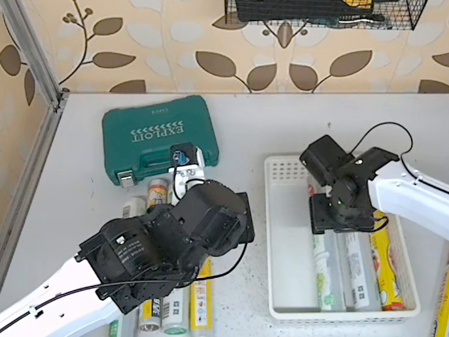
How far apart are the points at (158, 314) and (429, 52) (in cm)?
84.1
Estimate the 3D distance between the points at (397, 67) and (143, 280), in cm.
92.6
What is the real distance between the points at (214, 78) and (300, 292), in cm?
58.8
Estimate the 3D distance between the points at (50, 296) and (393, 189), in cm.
41.5
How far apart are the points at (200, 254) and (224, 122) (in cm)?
68.6
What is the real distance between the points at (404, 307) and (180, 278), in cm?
52.7
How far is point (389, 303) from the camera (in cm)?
85.6
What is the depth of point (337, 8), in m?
0.862
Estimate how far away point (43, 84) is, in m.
1.209
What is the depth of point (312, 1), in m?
0.853
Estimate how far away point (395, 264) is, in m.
0.903
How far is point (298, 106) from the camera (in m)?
1.257
